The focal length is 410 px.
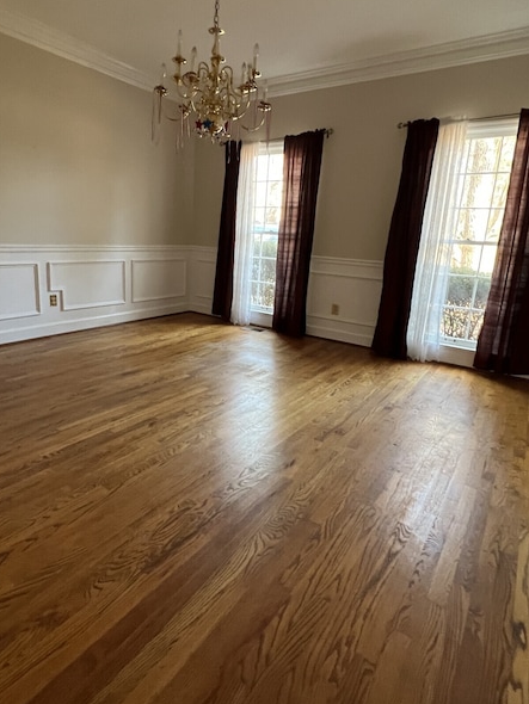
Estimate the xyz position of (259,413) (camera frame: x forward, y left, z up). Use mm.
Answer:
(2626, 43, -379)

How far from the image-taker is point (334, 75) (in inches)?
157

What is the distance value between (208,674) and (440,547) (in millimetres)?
967

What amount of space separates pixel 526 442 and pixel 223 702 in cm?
220

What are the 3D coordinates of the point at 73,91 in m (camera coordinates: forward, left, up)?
(3.68, 1.85, 2.53)

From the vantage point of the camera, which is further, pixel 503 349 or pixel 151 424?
pixel 503 349

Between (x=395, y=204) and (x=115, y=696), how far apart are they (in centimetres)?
394

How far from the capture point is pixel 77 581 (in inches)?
51.9

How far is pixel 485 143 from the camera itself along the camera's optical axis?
3593 millimetres

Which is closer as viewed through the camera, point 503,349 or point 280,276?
point 503,349

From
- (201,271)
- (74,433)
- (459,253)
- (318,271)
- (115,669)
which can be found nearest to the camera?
(115,669)

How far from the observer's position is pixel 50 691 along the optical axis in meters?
1.01

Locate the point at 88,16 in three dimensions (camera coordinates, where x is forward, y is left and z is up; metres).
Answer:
(3.07, 1.43, 2.74)

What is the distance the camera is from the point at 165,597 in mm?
1298

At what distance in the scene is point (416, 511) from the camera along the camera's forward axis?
5.97ft

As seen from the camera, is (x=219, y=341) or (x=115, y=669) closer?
(x=115, y=669)

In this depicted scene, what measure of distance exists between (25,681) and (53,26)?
14.6ft

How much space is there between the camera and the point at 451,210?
369cm

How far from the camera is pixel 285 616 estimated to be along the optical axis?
50.5 inches

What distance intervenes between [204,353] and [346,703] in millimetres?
2971

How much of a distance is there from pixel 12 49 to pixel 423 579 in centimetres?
460

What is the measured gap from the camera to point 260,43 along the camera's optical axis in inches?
137

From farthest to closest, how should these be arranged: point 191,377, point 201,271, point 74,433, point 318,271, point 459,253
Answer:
point 201,271 → point 318,271 → point 459,253 → point 191,377 → point 74,433
